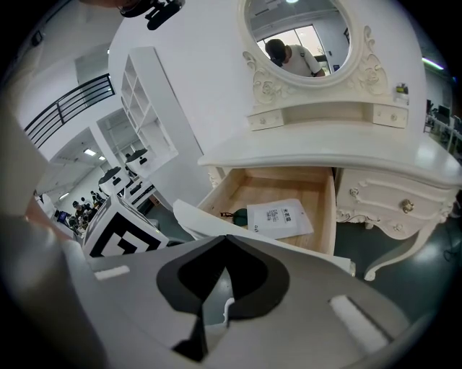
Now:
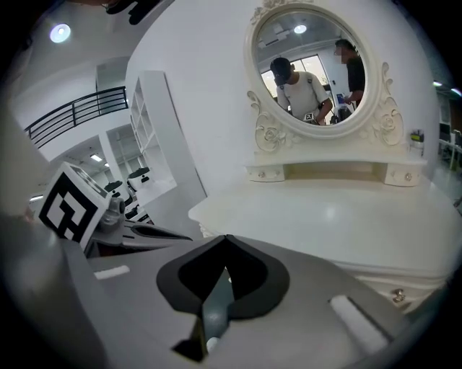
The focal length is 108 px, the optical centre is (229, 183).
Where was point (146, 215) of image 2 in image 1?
[152, 186]
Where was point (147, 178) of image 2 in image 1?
[145, 159]
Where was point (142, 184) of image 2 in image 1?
[141, 166]
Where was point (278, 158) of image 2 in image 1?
[276, 106]
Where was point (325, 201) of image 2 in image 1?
[318, 130]
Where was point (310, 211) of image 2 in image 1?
[307, 135]
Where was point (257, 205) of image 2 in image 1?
[261, 140]
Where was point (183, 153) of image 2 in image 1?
[182, 122]
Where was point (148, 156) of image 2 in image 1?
[144, 134]
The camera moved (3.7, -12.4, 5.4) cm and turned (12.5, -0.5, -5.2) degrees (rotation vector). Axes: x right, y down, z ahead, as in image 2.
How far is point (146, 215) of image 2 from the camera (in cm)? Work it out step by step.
Match in image 1: (152, 186)
Lens distortion: too large to triangulate
Depth ≈ 71.4 cm
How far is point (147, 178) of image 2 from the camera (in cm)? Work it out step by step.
Match in image 1: (145, 159)
Lens distortion: too large to triangulate
Depth ≈ 184.1 cm
